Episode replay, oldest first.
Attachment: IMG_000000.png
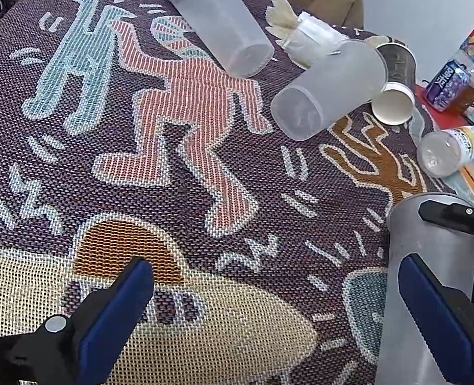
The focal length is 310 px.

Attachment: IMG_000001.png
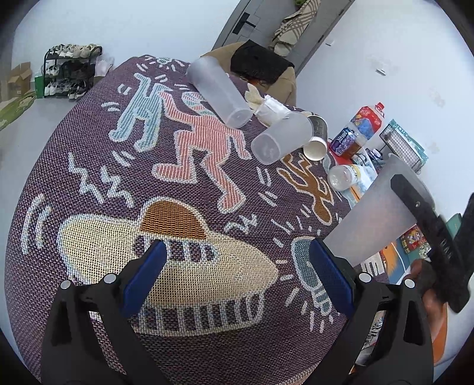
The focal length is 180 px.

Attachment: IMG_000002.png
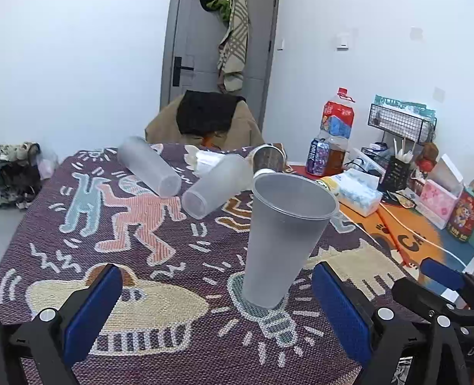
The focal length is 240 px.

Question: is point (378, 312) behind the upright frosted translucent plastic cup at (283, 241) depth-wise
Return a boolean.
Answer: False

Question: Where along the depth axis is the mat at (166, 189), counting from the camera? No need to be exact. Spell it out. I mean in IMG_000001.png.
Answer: Nineteen centimetres

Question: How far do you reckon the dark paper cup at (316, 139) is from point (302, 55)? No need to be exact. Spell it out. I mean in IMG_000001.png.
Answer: One hundred sixty-four centimetres

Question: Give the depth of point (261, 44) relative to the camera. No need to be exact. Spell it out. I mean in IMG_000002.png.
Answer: One hundred seventy-one centimetres

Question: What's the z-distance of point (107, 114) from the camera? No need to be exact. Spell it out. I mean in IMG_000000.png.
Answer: Twenty-four centimetres

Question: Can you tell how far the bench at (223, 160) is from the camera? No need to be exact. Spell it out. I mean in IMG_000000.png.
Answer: Twenty-six centimetres

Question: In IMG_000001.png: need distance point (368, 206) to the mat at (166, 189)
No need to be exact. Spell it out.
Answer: Twenty-two centimetres

